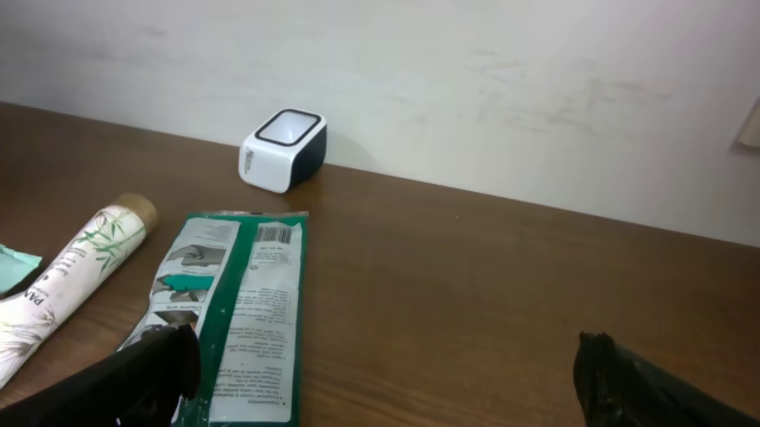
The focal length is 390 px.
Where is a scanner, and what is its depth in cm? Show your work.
Position in the image: (283, 150)
Endpoints: (244, 140), (324, 160)
Apparent size = √((324 - 244)² + (160 - 140)²) = 82 px
Real size ≈ 11.9 cm
Distance = focal length × real size / apparent size = 390 × 11.9 / 82 = 56.6 cm
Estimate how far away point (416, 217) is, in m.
0.523
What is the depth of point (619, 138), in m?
0.528
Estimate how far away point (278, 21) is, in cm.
57.1
